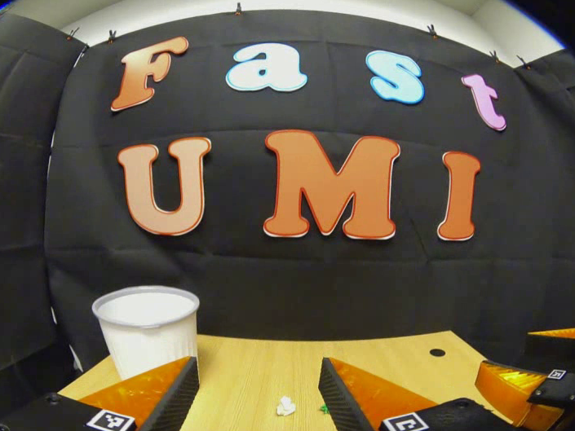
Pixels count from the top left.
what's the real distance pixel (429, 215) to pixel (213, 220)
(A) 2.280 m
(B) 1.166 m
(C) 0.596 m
C
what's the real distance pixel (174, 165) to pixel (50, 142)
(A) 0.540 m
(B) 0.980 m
A
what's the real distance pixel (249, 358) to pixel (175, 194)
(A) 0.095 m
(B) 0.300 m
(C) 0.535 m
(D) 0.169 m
C
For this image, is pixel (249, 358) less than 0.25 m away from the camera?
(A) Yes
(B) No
B
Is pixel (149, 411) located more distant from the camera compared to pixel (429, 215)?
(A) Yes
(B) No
B
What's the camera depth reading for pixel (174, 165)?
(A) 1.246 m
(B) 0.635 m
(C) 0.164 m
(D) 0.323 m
B
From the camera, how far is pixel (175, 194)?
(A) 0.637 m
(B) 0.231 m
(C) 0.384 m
A
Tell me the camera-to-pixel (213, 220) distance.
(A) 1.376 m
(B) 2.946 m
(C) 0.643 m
C
